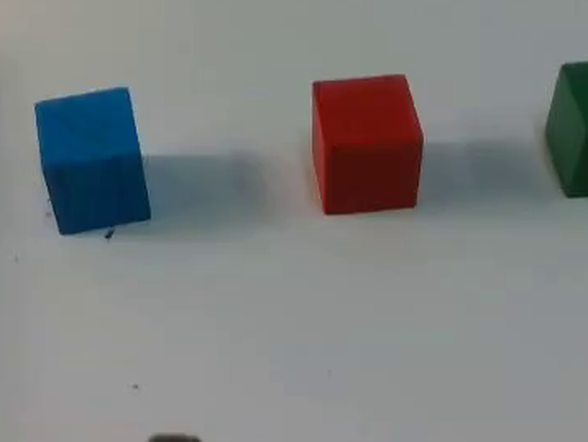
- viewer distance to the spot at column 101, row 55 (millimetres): 604
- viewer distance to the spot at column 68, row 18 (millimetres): 628
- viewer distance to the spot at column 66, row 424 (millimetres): 434
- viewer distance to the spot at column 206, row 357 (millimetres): 458
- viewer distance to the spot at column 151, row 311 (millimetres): 475
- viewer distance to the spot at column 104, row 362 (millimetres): 456
